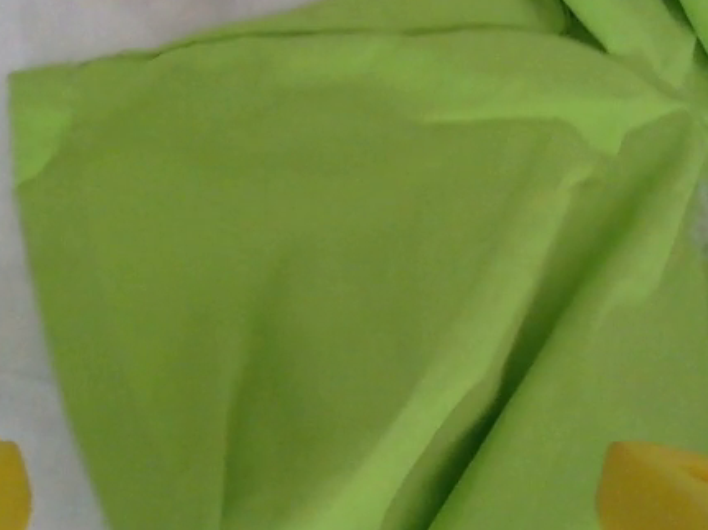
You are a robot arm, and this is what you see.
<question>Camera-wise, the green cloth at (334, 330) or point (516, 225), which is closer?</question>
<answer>the green cloth at (334, 330)</answer>
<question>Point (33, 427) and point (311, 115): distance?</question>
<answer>about 138mm</answer>
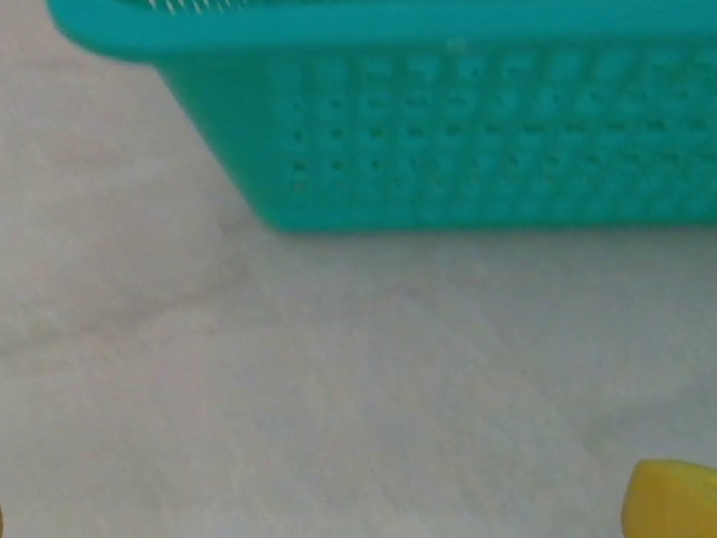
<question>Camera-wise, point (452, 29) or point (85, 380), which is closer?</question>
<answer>point (452, 29)</answer>
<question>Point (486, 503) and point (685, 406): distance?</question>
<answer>about 67mm</answer>
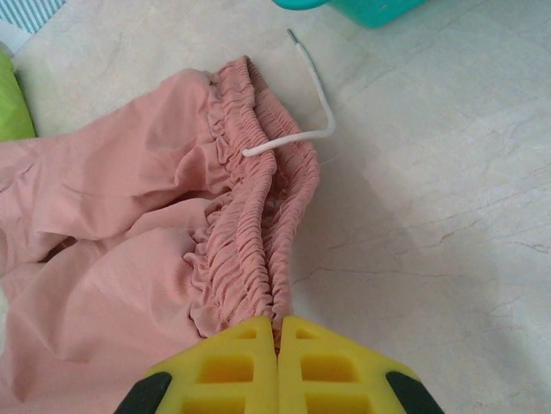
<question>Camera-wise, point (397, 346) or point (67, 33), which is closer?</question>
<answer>point (397, 346)</answer>
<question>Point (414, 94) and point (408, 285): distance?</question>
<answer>about 137mm</answer>
